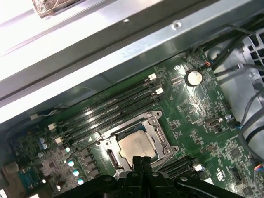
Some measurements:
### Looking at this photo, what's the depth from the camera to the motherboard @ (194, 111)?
23.1 cm or so.

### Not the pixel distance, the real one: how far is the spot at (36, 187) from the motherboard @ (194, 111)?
Looks like 24.4 cm.

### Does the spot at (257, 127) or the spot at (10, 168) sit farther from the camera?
Probably the spot at (257, 127).

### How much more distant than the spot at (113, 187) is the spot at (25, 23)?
The spot at (25, 23) sits 14.5 cm further back.

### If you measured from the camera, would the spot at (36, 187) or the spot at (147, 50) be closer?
The spot at (147, 50), it seems.

